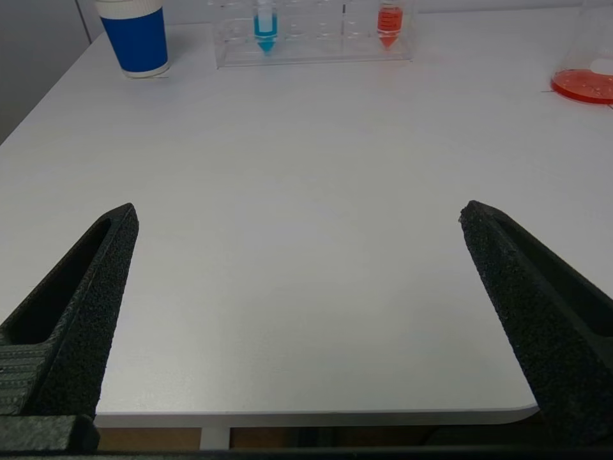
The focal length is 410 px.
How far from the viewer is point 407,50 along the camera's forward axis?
509 millimetres

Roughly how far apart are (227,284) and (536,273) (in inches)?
7.90

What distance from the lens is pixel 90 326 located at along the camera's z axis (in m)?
0.083

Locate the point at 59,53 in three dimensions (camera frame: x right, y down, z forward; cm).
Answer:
(-44.3, -31.6, 69.5)

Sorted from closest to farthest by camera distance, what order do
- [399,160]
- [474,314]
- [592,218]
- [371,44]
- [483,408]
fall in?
[483,408] → [474,314] → [592,218] → [399,160] → [371,44]

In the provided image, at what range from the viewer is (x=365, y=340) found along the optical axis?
0.238m

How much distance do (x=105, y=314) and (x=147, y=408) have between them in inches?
5.63

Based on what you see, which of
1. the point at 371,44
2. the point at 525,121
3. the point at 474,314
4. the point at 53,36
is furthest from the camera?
the point at 53,36

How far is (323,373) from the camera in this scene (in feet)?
0.733

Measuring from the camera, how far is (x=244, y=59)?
1.650ft

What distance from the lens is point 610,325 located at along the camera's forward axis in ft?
0.266

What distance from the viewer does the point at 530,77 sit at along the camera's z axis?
471 millimetres

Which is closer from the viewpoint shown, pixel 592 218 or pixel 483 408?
pixel 483 408

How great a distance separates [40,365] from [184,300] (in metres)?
0.193

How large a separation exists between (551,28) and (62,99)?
63.5cm

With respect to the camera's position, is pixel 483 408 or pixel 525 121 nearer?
pixel 483 408

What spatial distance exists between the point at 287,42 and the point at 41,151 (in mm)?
308

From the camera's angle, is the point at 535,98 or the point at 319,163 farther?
the point at 535,98

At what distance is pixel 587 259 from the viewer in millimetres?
284

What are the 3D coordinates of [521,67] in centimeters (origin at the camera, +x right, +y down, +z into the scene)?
(24.5, -18.7, 49.0)

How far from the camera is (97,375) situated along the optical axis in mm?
85

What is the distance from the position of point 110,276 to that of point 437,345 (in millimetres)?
192

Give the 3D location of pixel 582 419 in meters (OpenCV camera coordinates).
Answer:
(0.048, 0.033, 0.076)
